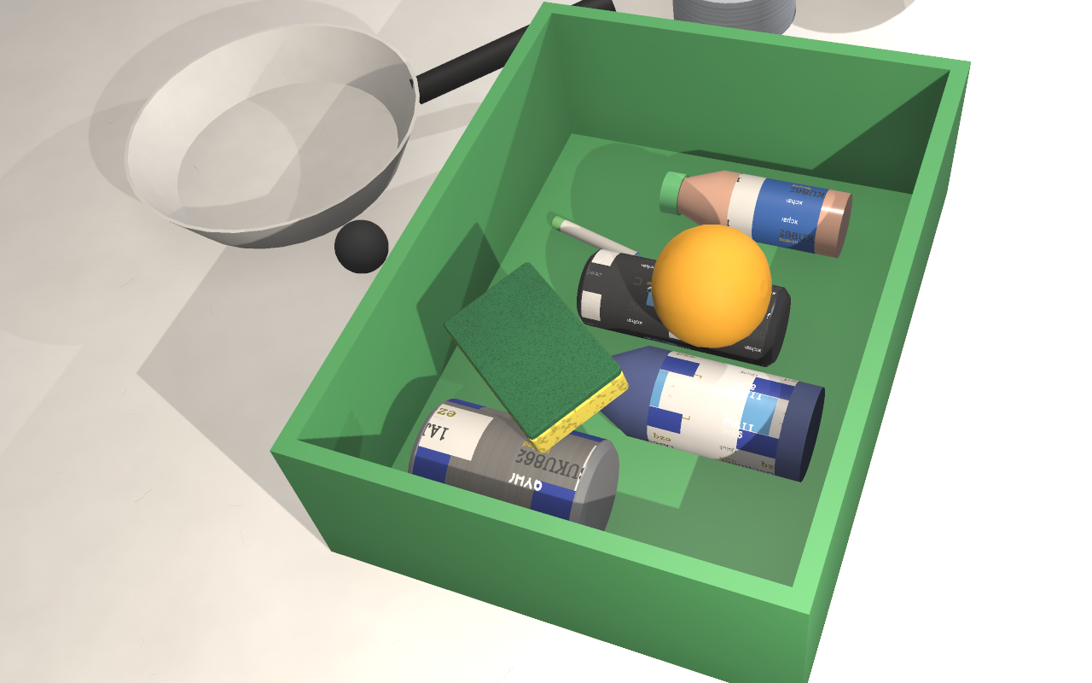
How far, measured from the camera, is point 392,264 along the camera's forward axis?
72.1 cm

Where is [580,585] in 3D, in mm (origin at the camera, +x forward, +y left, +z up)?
(629, -18, -130)

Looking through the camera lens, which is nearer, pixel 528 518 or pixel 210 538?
pixel 528 518

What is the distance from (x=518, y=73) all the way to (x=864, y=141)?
248 mm

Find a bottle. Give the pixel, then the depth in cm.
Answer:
(763,209), 80.9 cm

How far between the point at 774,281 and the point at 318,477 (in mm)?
351

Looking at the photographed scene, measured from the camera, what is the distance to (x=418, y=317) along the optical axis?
75.9 centimetres

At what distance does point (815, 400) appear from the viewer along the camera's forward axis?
0.689 metres

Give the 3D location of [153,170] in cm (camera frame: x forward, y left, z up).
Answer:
(95.2, 31.6, 13.8)

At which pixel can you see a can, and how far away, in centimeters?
(516, 464), 67.4 centimeters

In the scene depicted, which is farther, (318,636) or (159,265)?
(159,265)

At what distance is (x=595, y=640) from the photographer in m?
0.684

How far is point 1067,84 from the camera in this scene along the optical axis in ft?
2.953

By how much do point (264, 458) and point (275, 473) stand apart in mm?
16

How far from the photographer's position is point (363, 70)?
3.281 feet

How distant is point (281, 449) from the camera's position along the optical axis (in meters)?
0.649

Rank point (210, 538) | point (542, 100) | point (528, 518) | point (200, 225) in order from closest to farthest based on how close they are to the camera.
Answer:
point (528, 518) < point (210, 538) < point (542, 100) < point (200, 225)

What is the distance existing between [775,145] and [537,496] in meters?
0.351

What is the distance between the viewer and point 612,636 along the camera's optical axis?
671mm
